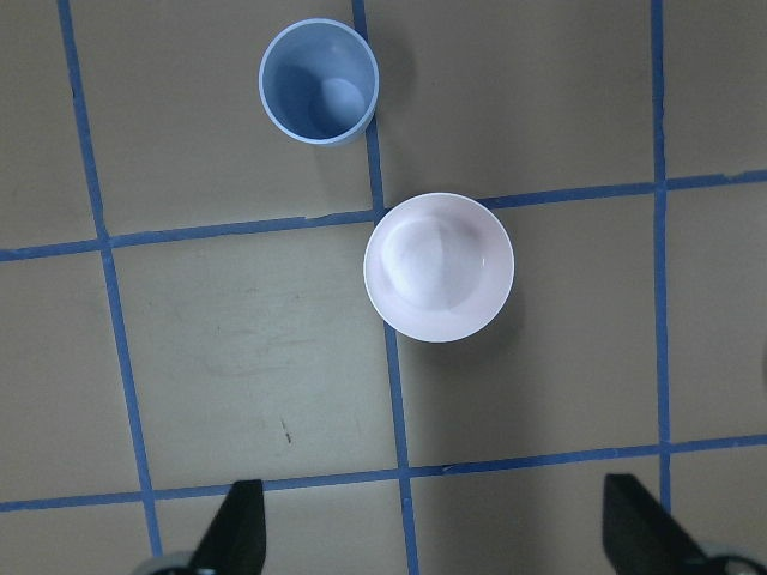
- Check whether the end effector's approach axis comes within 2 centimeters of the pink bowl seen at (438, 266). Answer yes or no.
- no
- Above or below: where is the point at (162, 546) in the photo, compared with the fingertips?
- below
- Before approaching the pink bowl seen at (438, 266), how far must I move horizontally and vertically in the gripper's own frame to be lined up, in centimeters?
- right by 3.2 centimeters, then up by 4.3 centimeters
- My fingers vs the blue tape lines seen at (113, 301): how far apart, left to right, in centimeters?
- left by 25.6 centimeters
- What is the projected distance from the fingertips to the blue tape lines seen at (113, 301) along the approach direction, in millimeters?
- 335 millimeters
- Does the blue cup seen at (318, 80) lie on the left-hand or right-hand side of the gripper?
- left
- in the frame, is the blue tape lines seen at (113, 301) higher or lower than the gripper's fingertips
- higher
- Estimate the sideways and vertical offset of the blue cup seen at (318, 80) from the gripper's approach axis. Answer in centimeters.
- left by 6.9 centimeters, then up by 19.8 centimeters
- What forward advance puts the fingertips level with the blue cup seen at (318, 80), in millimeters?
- 320 millimeters
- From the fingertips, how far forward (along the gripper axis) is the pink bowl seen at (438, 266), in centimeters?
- 33.0 centimeters
